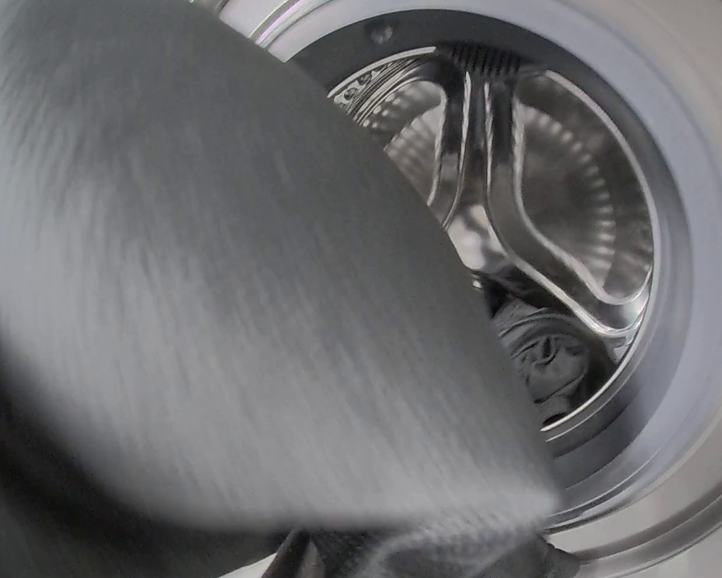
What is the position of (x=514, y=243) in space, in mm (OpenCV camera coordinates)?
(189, -60, 359)

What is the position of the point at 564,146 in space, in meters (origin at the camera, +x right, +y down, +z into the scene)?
(0.254, -0.187, 0.333)

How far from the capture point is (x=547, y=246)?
348 mm

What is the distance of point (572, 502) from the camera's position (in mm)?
125

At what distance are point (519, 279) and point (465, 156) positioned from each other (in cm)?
16.6

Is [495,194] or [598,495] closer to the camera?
[598,495]

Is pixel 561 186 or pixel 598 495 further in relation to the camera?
pixel 561 186

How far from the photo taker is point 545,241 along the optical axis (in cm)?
34.9

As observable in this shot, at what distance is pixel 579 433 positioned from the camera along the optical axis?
0.167 m

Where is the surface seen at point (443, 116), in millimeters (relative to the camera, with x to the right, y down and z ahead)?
(108, -230, 377)

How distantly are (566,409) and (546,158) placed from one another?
30.6cm

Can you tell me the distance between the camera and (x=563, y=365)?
206mm

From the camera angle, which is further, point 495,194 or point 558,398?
point 495,194

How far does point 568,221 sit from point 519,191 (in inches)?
2.89

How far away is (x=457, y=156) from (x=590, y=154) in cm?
16.9

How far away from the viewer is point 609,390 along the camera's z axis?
16.5cm

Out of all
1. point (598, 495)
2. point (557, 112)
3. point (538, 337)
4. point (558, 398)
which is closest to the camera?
point (598, 495)

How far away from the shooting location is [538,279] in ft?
1.171

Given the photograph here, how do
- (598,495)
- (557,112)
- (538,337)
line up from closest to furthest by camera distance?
(598,495)
(538,337)
(557,112)

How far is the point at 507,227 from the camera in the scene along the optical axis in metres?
0.358

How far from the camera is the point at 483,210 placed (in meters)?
0.370

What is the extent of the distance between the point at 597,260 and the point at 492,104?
230 mm

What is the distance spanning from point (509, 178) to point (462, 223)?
0.265 ft
